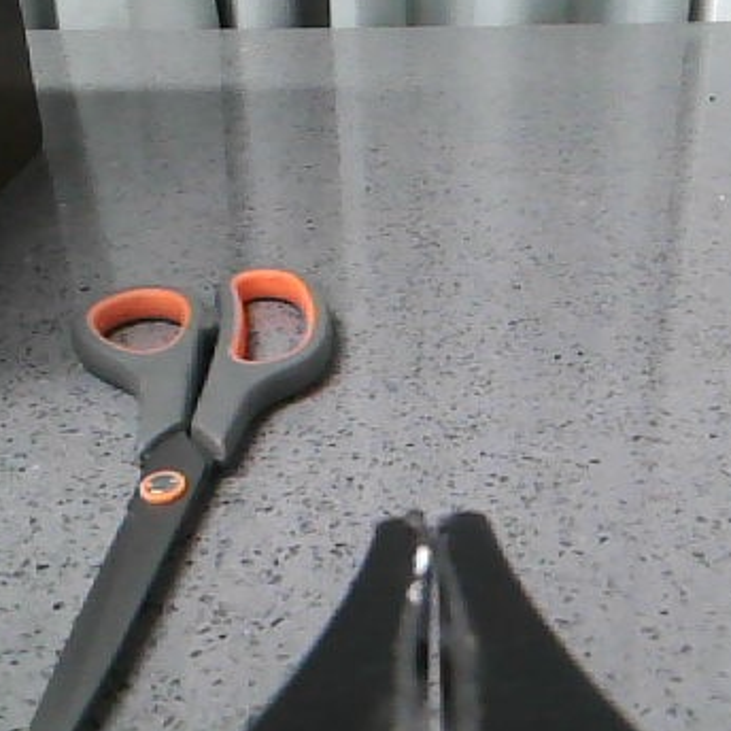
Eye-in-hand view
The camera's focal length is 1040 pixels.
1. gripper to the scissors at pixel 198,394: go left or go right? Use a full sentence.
Relative to the gripper, the scissors at pixel 198,394 is on the left.
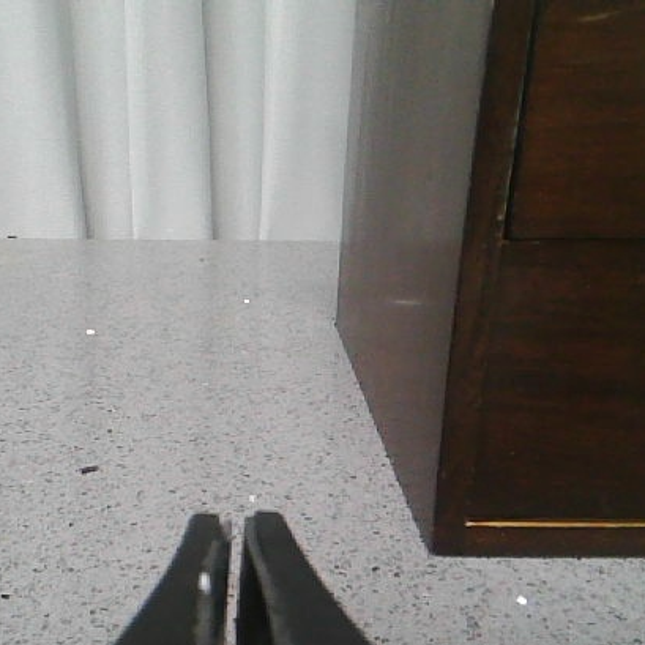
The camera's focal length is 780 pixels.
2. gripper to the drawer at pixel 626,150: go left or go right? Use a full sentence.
Relative to the gripper, the drawer at pixel 626,150 is on the right.
